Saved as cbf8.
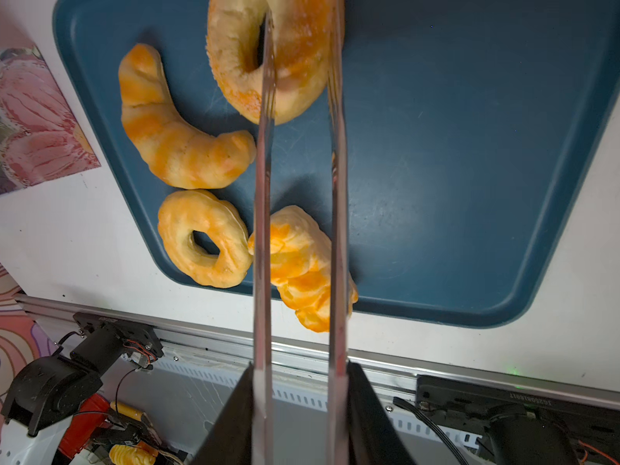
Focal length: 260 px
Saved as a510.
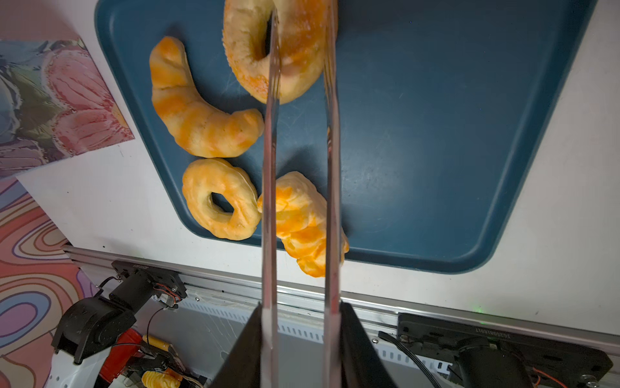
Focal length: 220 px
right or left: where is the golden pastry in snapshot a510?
Left.
